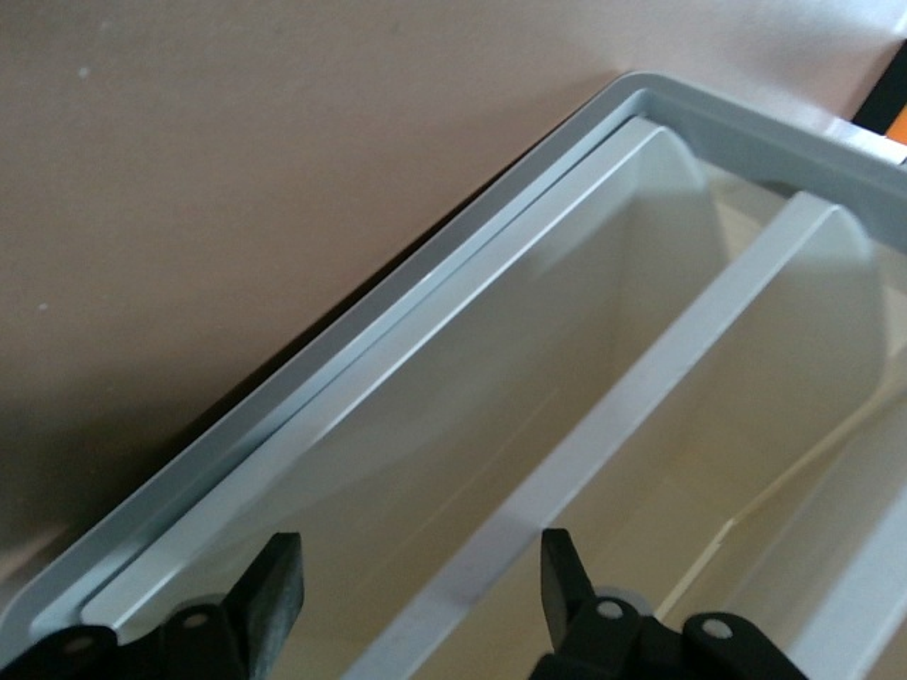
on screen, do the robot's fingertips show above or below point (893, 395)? The robot's fingertips appear below point (893, 395) in the camera image.
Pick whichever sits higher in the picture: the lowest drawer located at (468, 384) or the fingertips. The lowest drawer located at (468, 384) is higher in the picture.
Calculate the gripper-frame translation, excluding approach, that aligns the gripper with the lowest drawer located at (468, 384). The offset is 0.6 inches to the right and 1.7 inches up.
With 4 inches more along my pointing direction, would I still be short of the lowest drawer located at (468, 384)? No.
